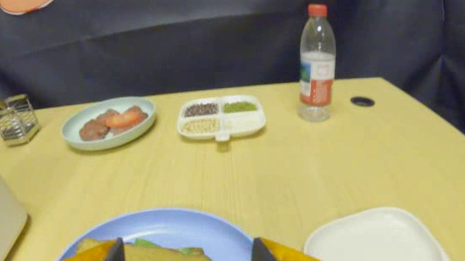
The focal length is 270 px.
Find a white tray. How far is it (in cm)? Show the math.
Pixel: (235, 124)
Opposite edges: (177, 123), (264, 114)
Size in pixels = √((264 - 177)² + (123 - 114)²) = 87 px
Real size ≈ 16.2 cm
Distance = focal length × real size / size in pixels = 270 × 16.2 / 87 = 50.3 cm
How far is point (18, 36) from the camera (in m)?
0.73
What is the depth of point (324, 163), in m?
0.35
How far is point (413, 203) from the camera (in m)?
0.23
